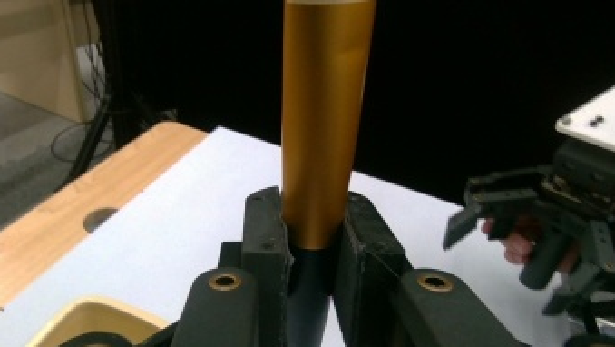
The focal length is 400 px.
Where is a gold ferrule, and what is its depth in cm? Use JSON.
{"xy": [327, 26], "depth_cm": 6.5}
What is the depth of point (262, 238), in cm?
8.2
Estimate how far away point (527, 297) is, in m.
0.429
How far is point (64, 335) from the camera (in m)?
0.229
